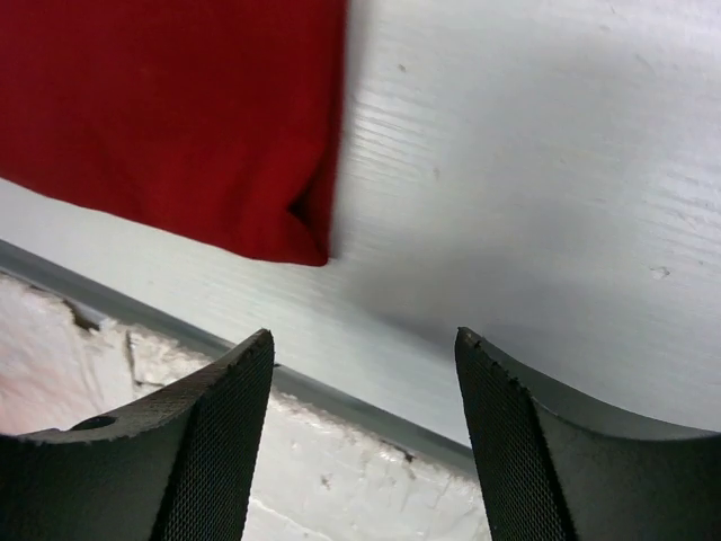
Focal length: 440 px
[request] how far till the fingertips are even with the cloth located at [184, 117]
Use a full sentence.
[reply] Measured along the approach axis, the fingertips are short of the cloth located at [184, 117] by 59 millimetres.
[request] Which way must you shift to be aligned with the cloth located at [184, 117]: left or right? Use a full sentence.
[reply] To center on the cloth located at [184, 117], the arm must translate left.
